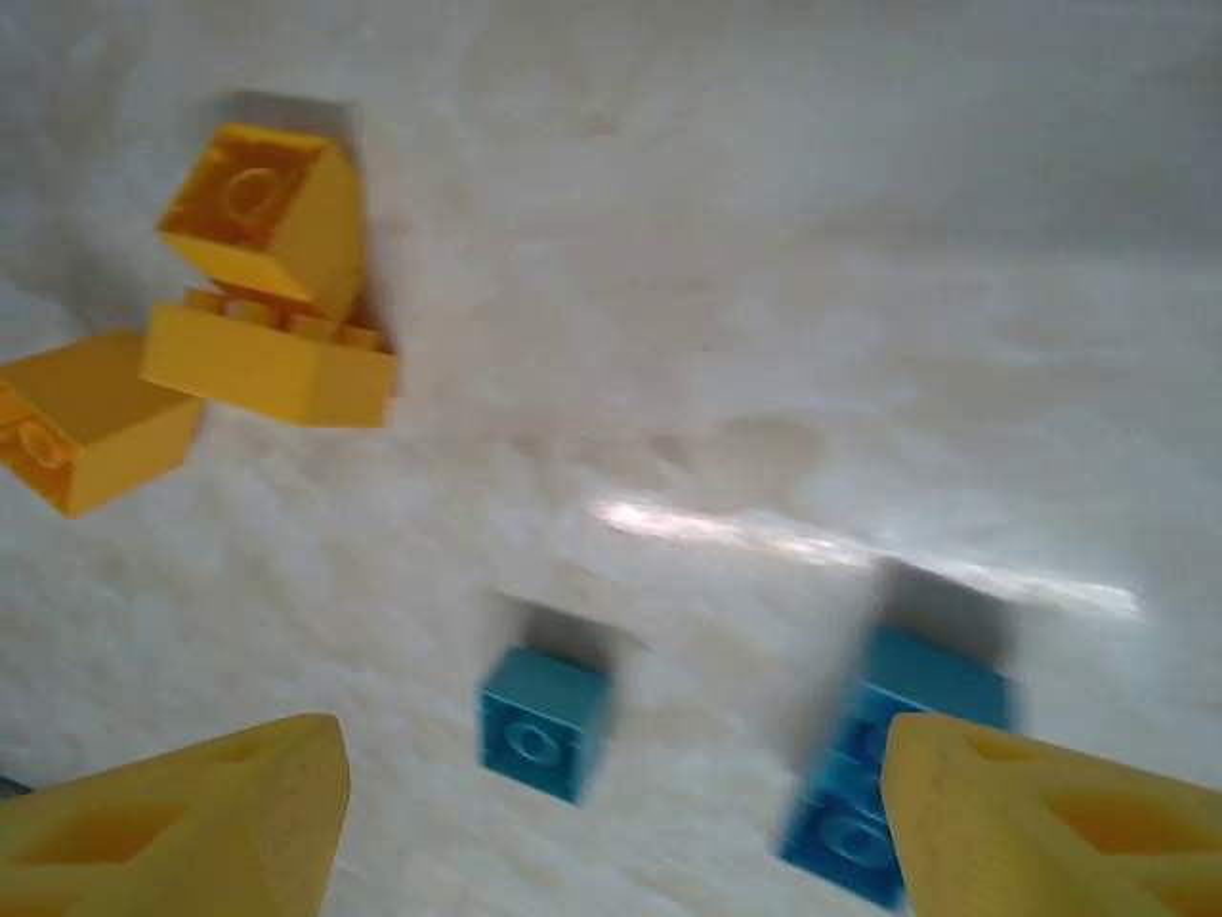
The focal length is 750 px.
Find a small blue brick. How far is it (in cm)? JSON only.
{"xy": [545, 705], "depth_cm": 19.6}
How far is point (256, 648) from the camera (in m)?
0.28
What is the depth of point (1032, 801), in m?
0.07
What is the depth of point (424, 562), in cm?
22.0
